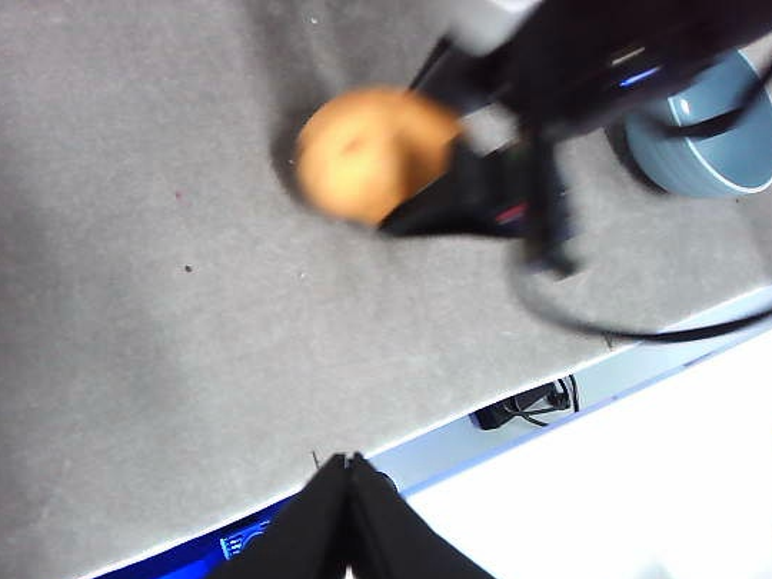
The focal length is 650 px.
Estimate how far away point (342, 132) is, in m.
0.296
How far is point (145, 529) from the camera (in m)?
0.270
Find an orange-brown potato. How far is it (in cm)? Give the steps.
Location: (375, 143)
Edge pixels: (307, 197), (430, 102)
Apparent size = √((430 − 307)² + (197 − 102)²) = 155 px
True size ≈ 7.3 cm
Depth = focal length × true size ÷ apparent size = 650 × 7.3 ÷ 155 = 30.6 cm
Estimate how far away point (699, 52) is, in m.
0.224
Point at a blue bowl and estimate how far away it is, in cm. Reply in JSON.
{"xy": [734, 163], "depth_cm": 46.7}
